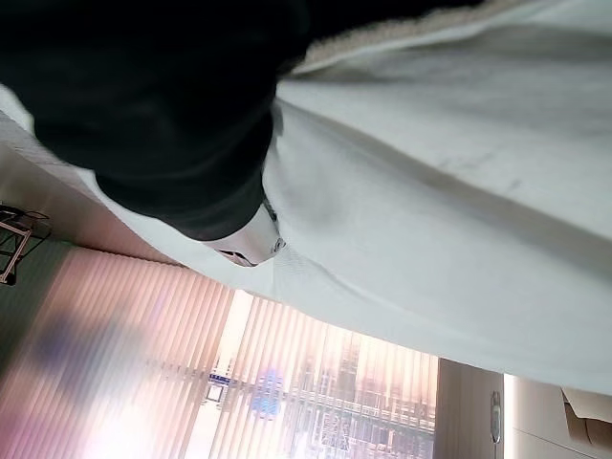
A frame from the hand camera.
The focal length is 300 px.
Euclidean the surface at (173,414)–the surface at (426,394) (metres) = 1.38
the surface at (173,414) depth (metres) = 1.68
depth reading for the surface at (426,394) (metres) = 1.58
